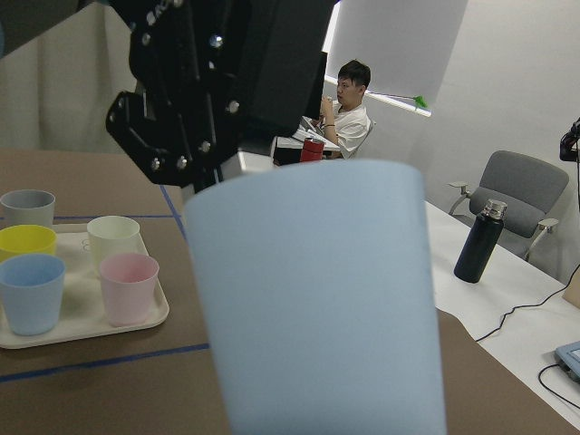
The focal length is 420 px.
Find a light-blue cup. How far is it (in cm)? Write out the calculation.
Location: (31, 276)
Endpoints: (32, 254), (32, 334)
Span in the image = 334 - 254 = 80 px
Actual span: about 10.2 cm
Depth = focal length * actual span / span in the image = 420 * 10.2 / 80 = 53.5 cm
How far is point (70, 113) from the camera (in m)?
1.60
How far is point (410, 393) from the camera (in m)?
0.12
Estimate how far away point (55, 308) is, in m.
0.54
